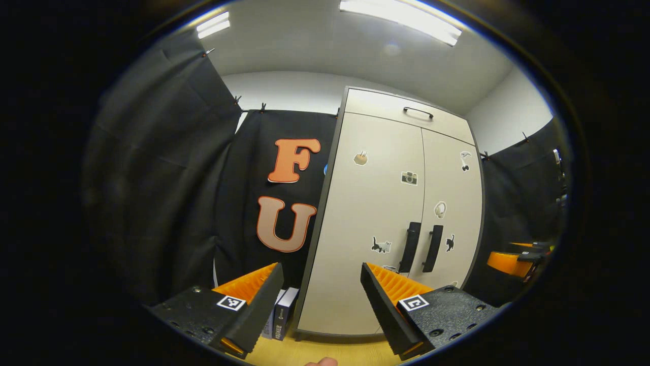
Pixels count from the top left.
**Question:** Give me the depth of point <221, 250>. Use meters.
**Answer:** Approximately 0.694 m.

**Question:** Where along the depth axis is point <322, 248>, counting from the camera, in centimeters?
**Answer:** Approximately 36.0 cm.

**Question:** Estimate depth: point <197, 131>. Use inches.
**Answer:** Approximately 19.9 in.

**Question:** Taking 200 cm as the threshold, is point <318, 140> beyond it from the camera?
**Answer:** No.

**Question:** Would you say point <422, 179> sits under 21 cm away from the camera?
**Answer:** No.

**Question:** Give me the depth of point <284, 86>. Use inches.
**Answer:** Approximately 54.5 in.

